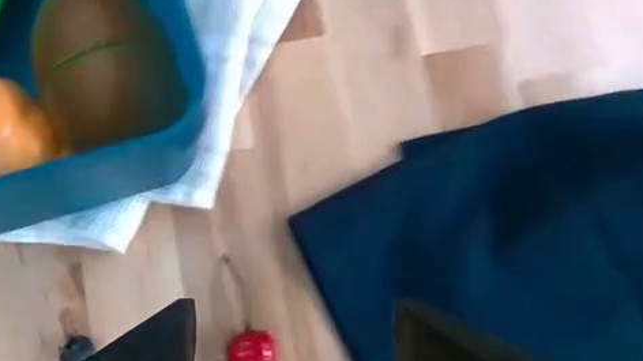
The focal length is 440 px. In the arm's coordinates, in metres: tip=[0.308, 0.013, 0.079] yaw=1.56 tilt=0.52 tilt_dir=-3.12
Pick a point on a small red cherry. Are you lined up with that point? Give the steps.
Small red cherry: pixel (252, 354)
Spot straight below the gripper: (285, 315)
Offset right in the image ≈ -0.015 m
Offset up in the image ≈ -0.016 m
Image right, in the arm's axes = (cos(yaw), sin(yaw)) = (cos(1.56), sin(1.56)) = (0.011, 1.000)
Image up, in the arm's axes = (-sin(yaw), cos(yaw)) = (-1.000, 0.011)
Move = offset right × image right + offset up × image up = -0.015 × (0.011, 1.000) + (-0.016) × (-1.000, 0.011) = (0.016, -0.015) m
Goal = tip + move = (0.308, 0.013) + (0.016, -0.015) = (0.324, -0.002) m
Length of the move = √(0.016² + (-0.015)²) = 0.022 m
Lined up (within 0.02 m)? 0.022 ≥ 0.02, so no
